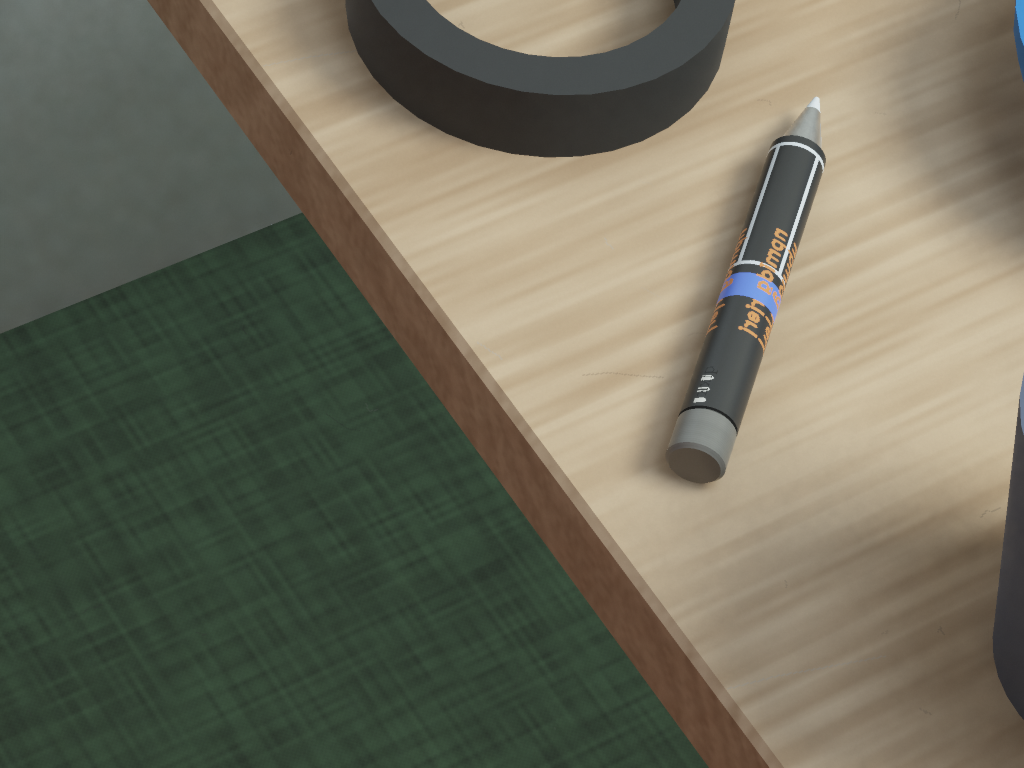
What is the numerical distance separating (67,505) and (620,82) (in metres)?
0.72

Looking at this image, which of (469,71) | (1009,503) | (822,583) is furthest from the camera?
(469,71)

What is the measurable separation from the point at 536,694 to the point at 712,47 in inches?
26.06

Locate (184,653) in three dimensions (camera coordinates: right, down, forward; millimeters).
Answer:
(-141, 116, 1538)

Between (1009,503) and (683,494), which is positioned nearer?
(1009,503)

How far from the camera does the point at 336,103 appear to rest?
3.027 feet

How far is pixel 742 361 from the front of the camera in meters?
0.87

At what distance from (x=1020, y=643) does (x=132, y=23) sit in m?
0.79

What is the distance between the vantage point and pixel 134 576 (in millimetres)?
1559

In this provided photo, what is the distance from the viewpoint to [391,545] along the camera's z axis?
158.4 centimetres

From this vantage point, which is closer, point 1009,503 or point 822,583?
point 1009,503

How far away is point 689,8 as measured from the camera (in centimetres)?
92.4

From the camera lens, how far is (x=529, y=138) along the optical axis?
2.998 ft

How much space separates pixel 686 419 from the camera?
33.70 inches

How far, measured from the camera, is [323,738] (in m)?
1.52

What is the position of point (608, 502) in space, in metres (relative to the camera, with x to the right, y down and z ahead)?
(0.023, 0.028, 0.855)

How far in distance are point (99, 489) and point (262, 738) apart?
14.7 centimetres
